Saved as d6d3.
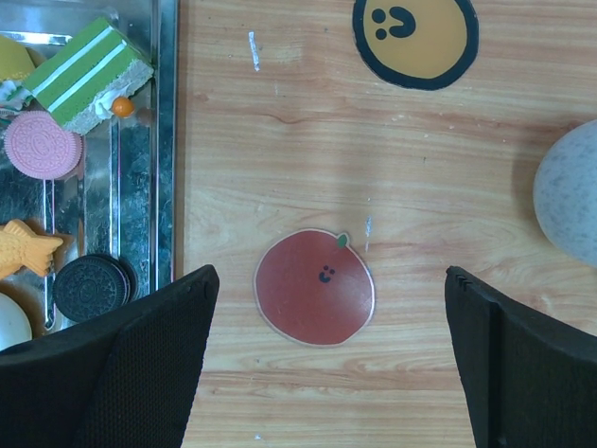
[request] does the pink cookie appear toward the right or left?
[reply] left
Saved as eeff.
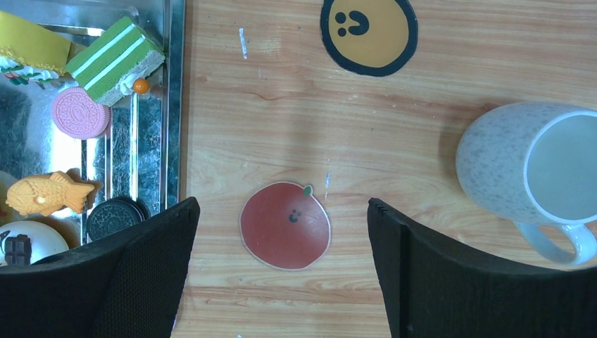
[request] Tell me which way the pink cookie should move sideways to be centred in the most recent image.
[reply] right
